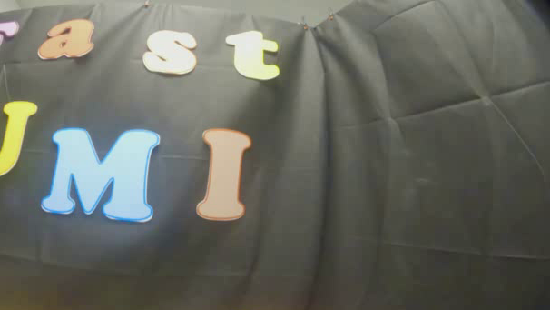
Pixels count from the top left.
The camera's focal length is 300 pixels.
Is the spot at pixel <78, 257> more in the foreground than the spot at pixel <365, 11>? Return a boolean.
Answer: True
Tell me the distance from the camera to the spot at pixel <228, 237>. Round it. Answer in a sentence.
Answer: Along the camera's viewing axis, the spot at pixel <228, 237> is 82 cm out.
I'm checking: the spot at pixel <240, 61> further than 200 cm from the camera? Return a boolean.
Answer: False
